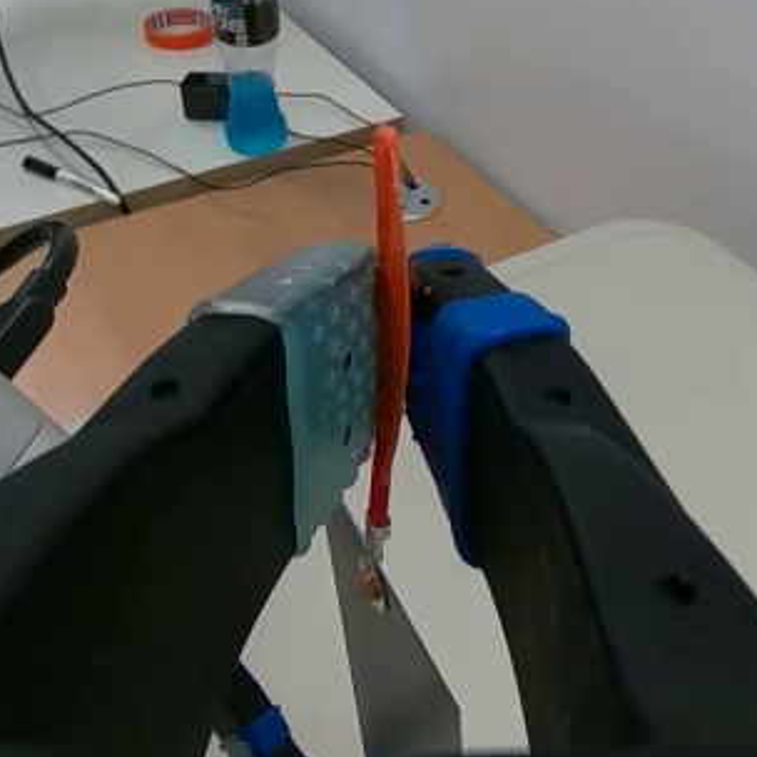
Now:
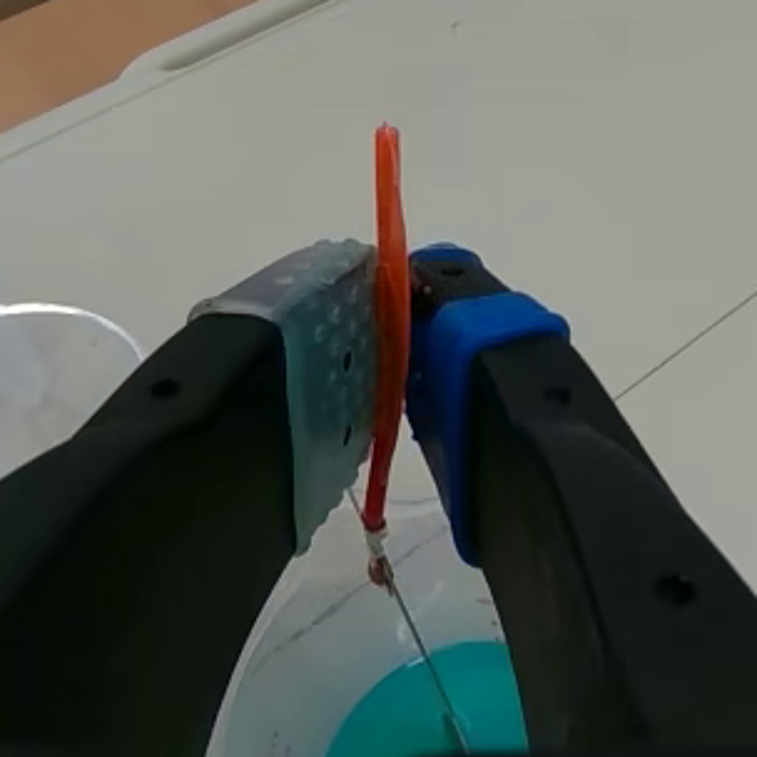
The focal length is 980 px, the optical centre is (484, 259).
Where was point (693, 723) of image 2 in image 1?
on the gripper
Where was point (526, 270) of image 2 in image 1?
hidden
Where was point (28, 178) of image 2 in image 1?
hidden
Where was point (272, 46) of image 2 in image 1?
hidden
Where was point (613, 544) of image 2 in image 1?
on the gripper
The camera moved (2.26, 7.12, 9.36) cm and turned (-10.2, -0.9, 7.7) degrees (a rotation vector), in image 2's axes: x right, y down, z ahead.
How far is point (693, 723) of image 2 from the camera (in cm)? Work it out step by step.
Same point in image 1: it moves with the camera, so can't triangulate
Depth by eye ≈ 5.5 cm
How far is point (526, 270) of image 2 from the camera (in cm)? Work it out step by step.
Same point in image 1: hidden, so can't triangulate
Depth by eye ≈ 36.9 cm
